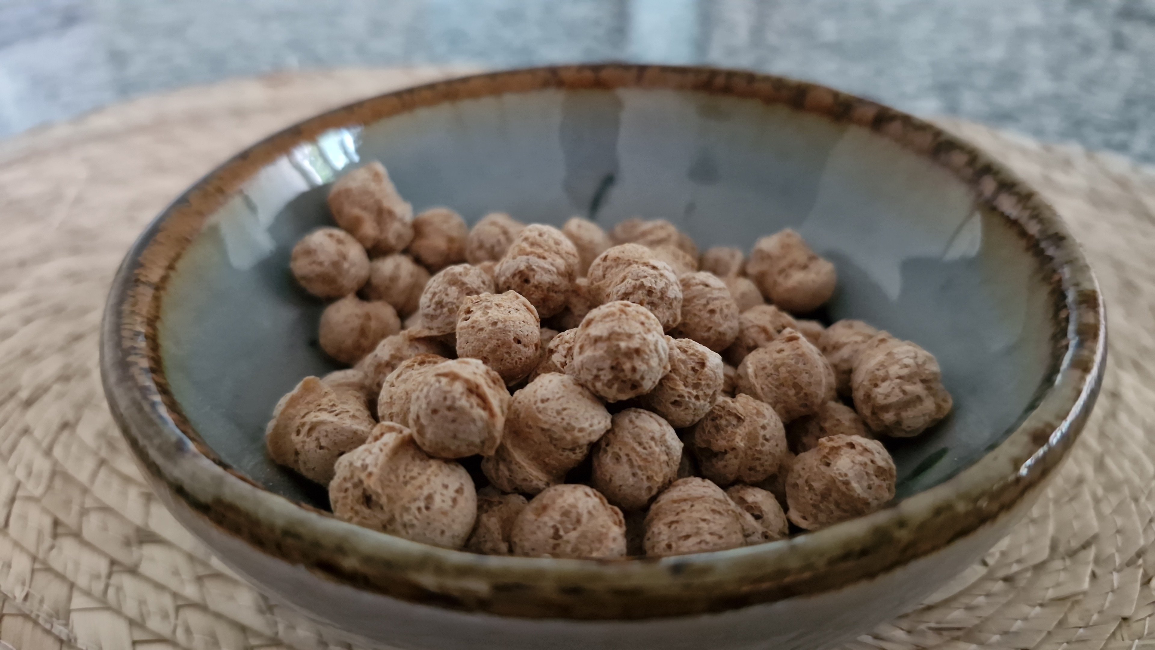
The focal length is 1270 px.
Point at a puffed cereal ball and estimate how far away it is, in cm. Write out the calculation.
Position in the image: (404, 490)
Edge pixels: (337, 464), (475, 518)
Apparent size = √((475 - 337)² + (518 - 464)²) = 148 px
Physical size ≈ 1.9 cm
Depth = focal length · physical size / apparent size = 1270 · 1.9 / 148 = 16.3 cm
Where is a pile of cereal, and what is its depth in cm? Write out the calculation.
Position in the image: (589, 385)
Edge pixels: (326, 353), (940, 418)
Apparent size = √((940 - 326)² + (418 - 353)²) = 617 px
Physical size ≈ 9.1 cm
Depth = focal length · physical size / apparent size = 1270 · 9.1 / 617 = 18.7 cm
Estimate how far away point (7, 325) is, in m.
0.260
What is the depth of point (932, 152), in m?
0.224
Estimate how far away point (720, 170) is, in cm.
25.5
